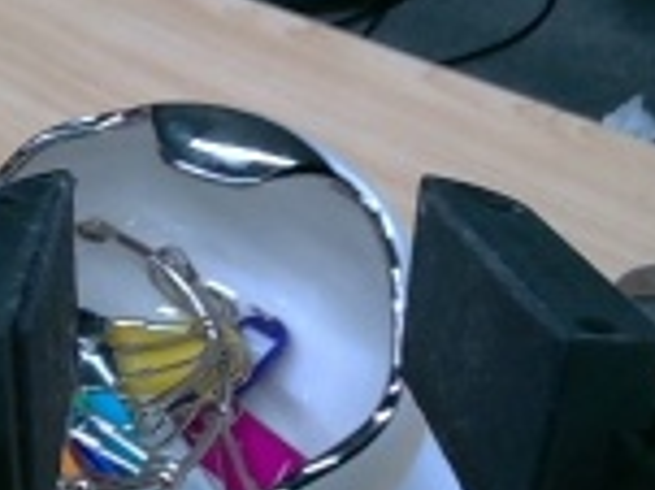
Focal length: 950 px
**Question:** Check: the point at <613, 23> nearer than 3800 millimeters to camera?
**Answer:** Yep

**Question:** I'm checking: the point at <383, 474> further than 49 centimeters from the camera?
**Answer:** Nope

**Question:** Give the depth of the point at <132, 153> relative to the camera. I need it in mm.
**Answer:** 262

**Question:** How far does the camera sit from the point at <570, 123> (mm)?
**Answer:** 429

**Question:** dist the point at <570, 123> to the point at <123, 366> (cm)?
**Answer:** 24.1

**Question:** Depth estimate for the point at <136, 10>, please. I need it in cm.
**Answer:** 49.1

